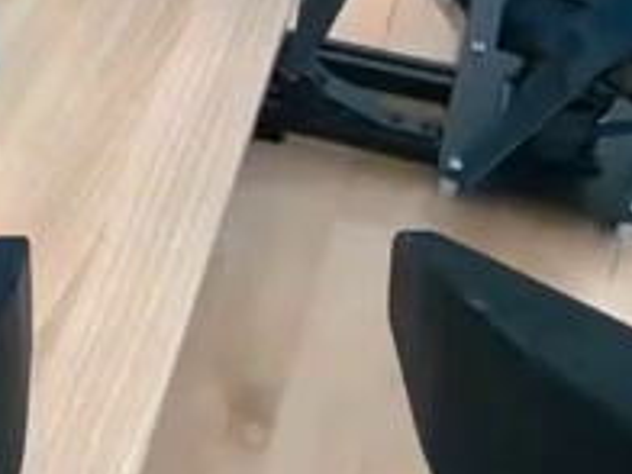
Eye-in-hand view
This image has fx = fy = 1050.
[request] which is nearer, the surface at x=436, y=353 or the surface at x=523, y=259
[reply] the surface at x=436, y=353
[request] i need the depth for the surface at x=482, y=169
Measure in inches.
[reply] 26.1 inches
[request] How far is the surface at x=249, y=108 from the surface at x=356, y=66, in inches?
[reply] 8.3 inches
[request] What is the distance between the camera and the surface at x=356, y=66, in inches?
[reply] 27.7 inches
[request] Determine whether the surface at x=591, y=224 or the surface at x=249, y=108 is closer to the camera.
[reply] the surface at x=249, y=108
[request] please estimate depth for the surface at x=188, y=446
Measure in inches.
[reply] 22.1 inches
